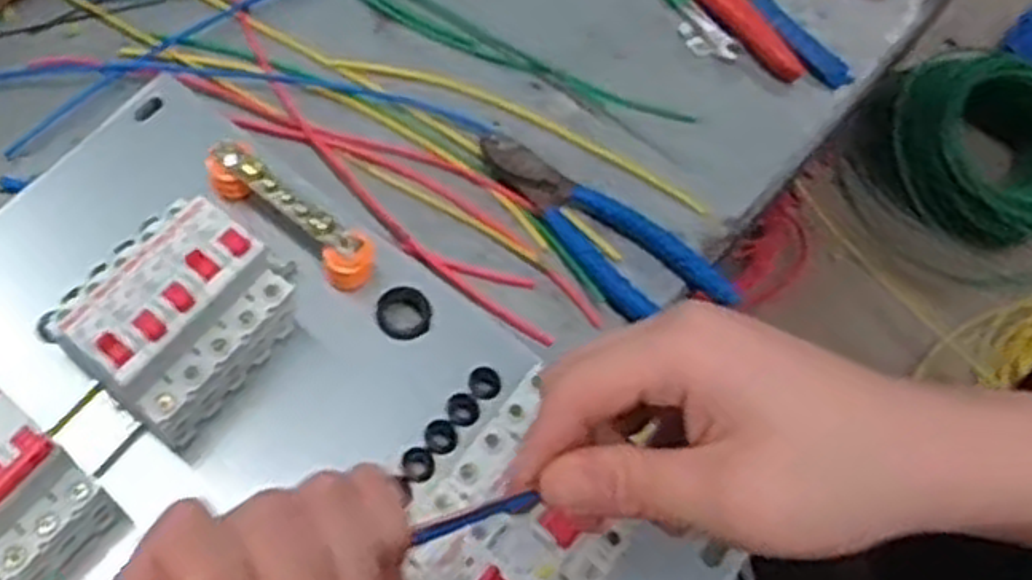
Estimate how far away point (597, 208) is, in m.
0.551
